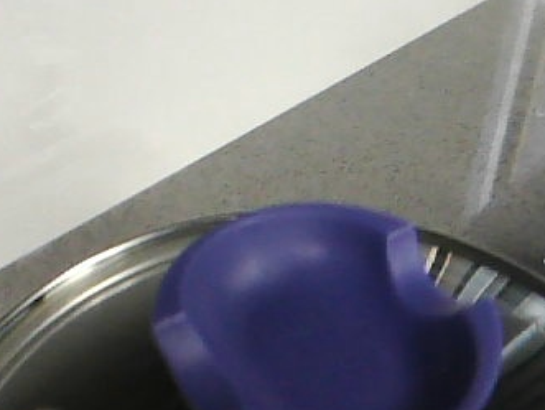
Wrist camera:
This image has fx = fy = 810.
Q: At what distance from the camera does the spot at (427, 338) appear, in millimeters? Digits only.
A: 148
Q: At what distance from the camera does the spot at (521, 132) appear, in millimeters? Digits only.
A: 542
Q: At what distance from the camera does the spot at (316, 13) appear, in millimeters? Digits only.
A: 555
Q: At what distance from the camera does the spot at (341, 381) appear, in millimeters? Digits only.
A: 144
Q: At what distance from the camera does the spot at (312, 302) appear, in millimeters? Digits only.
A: 156
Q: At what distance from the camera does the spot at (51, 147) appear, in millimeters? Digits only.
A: 424
